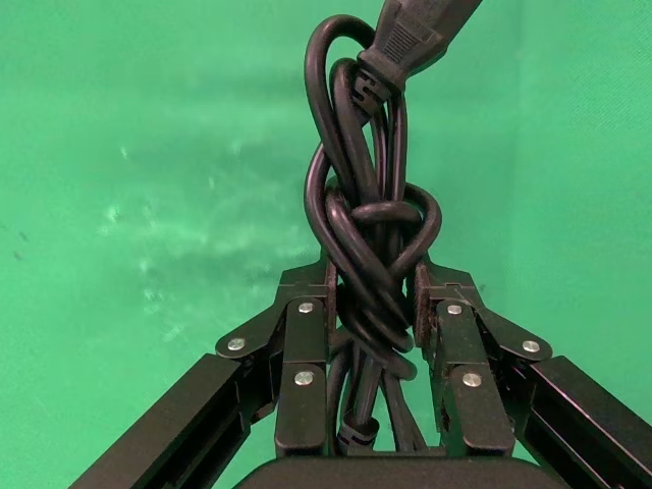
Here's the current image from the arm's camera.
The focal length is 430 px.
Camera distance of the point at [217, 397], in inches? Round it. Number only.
4

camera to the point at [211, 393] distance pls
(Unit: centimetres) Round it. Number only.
9

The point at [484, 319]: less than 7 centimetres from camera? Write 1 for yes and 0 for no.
0

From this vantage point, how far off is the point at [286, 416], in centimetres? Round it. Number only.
9

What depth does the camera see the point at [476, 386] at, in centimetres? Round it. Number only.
9

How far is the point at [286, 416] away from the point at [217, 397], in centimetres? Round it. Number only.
2

